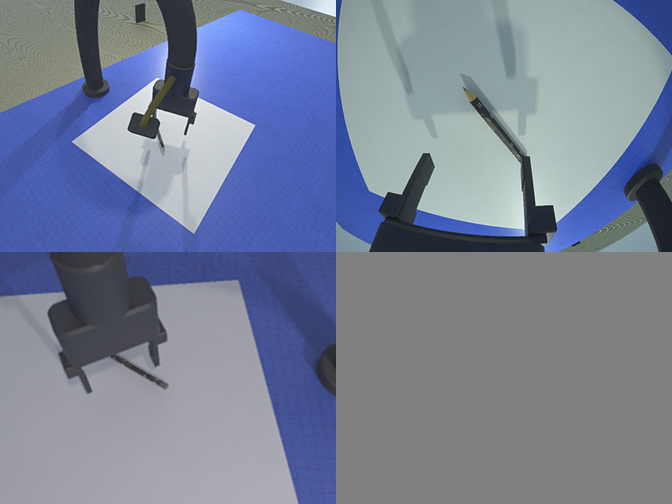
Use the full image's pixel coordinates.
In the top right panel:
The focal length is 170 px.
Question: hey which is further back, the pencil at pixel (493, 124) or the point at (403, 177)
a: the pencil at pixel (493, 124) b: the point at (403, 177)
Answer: b

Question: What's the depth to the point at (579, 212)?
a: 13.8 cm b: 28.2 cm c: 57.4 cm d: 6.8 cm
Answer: b

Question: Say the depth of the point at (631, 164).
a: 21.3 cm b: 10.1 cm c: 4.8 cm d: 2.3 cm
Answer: a

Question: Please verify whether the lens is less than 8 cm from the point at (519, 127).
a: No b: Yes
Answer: a

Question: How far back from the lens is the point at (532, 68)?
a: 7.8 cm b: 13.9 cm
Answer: b

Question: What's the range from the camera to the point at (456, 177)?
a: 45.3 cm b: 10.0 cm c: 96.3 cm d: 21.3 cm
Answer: d

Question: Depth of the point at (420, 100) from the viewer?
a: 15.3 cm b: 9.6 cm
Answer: a

